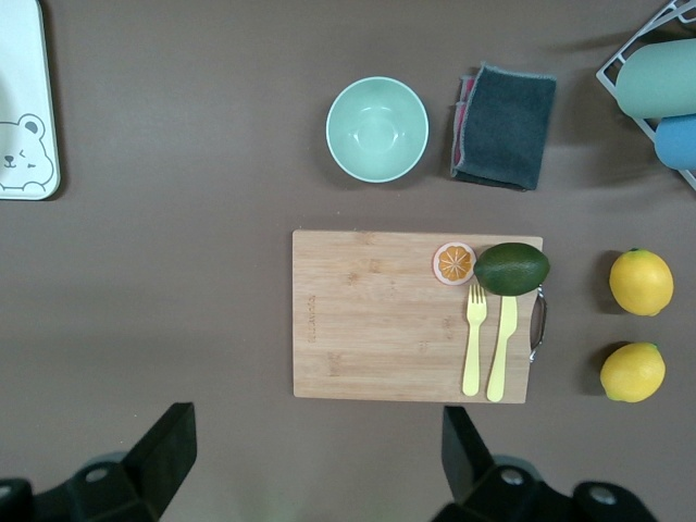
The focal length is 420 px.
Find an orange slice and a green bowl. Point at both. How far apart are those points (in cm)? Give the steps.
Orange slice: at (455, 258), depth ≈ 55.2 cm
Green bowl: at (377, 119), depth ≈ 52.9 cm
Offset in the image plane ≈ 20.3 cm
Depth offset = 55.2 − 52.9 = 2.3 cm
Distance = √(offset in the image plane² + depth offset²) = √(20.3² + 2.3²) = 20.4 cm
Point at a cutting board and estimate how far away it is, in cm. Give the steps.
Position in the image: (381, 331)
Opposite edges: (413, 400), (417, 234)
Apparent span = √((417 − 413)² + (400 − 234)²) = 166 px
Actual span ≈ 23.6 cm
Depth = focal length × actual span / apparent span = 420 × 23.6 / 166 = 59.7 cm
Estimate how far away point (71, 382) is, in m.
0.620
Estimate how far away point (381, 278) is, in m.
0.564
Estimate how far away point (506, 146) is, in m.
0.521
